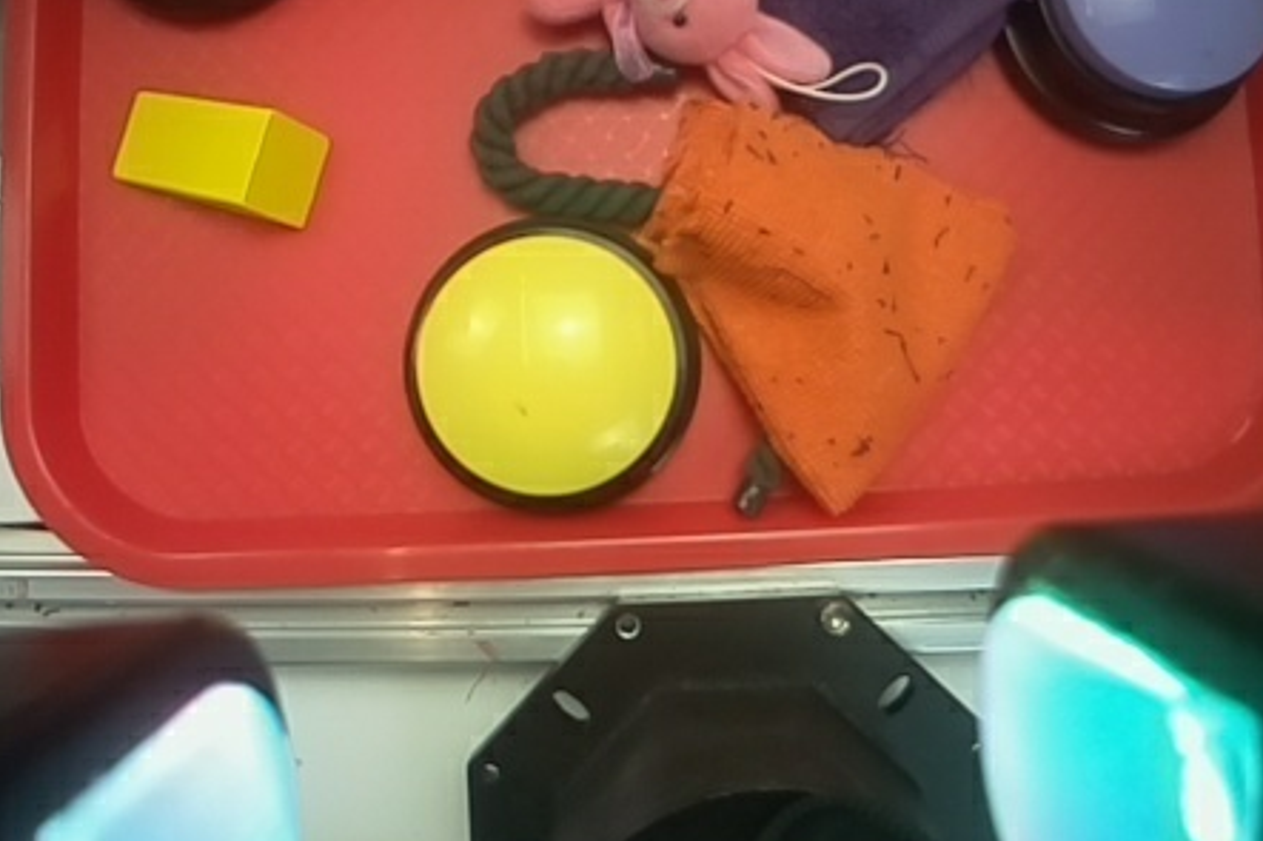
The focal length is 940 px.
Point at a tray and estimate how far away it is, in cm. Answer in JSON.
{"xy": [1156, 411], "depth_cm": 29.5}
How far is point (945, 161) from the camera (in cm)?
29.7
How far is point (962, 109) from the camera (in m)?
0.298
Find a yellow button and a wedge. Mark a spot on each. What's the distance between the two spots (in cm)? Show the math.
Yellow button: pixel (548, 360), depth ≈ 25.4 cm
Wedge: pixel (223, 158), depth ≈ 27.0 cm
Gap in the image plane ≈ 11.3 cm
Depth gap = 27.0 − 25.4 = 1.6 cm
Straight-line distance = √(gap in the image plane² + depth gap²) = √(11.3² + 1.6²) = 11.4 cm
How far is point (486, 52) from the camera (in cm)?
29.3
